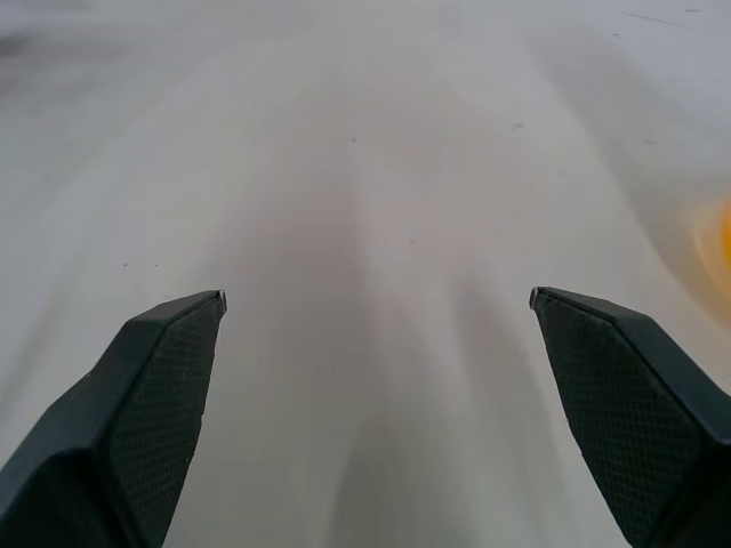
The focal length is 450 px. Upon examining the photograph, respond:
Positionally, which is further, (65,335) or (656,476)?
(65,335)

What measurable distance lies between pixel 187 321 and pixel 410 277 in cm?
8.7

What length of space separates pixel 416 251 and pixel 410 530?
0.293 feet

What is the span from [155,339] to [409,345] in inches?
3.20

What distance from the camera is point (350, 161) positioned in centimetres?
19.8

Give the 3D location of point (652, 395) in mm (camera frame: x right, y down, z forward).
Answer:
(41, 17, 63)

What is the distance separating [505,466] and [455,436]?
0.045 feet

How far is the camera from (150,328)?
0.239 ft

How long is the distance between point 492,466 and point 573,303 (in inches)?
1.91

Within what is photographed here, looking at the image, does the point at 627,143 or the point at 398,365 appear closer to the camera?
the point at 398,365

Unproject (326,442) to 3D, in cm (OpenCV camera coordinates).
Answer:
(-0.8, 4.3, 11.5)

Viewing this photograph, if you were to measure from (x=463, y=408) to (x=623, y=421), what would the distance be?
0.056 metres

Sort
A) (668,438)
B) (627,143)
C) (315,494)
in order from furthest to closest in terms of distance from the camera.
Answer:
(627,143) → (315,494) → (668,438)

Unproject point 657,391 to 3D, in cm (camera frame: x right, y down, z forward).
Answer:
(4.2, 1.6, 6.2)

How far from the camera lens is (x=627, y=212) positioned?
176mm

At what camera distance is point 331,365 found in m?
0.130

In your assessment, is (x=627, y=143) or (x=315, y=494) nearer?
(x=315, y=494)

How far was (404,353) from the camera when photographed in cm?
13.4

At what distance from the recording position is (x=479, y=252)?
0.160 meters

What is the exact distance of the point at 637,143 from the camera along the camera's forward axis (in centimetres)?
20.7

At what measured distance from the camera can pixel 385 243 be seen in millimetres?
164

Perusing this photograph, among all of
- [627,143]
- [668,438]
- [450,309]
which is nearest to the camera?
[668,438]

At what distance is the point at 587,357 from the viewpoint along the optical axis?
79mm
